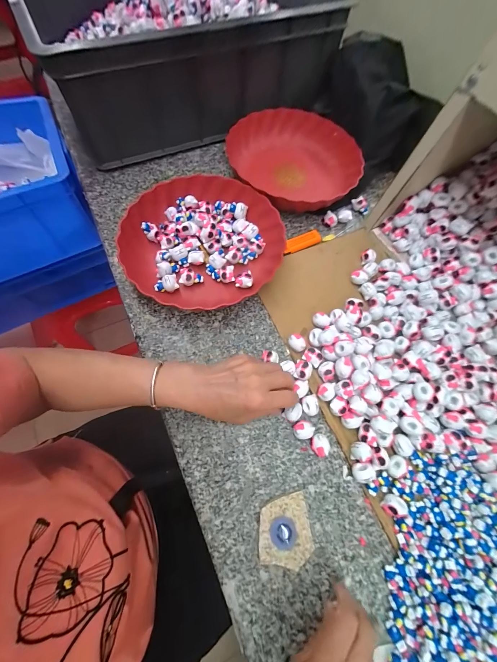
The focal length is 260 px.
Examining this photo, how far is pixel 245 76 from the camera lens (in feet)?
1.474

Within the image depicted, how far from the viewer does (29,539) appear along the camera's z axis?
0.605ft

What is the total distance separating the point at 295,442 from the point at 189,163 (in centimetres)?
54.4

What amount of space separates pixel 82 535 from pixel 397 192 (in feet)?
1.810

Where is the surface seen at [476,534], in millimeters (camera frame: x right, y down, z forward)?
(250, 223, 285)

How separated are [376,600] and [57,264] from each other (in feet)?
2.390

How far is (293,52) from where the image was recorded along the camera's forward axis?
0.448 m

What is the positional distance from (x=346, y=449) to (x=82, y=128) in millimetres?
739

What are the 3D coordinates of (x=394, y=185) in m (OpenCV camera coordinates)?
(0.217, -0.216, 0.387)

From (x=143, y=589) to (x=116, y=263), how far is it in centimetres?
43.6

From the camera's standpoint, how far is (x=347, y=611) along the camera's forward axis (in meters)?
0.237

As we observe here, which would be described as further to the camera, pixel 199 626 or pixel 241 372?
pixel 199 626

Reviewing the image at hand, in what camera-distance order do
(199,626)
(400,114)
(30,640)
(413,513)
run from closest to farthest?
1. (30,640)
2. (413,513)
3. (199,626)
4. (400,114)

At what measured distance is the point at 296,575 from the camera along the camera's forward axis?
0.292 metres

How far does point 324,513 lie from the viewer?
31.5 centimetres

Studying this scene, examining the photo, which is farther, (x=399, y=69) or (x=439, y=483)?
(x=399, y=69)

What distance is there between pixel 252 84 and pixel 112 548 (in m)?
0.685

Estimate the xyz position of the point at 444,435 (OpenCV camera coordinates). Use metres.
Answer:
(0.245, 0.130, 0.326)

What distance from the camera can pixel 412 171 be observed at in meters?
0.362

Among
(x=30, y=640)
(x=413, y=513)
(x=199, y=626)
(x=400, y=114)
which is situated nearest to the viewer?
(x=30, y=640)

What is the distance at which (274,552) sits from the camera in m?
0.292

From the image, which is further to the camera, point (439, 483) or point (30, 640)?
point (439, 483)

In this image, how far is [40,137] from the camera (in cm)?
62.5
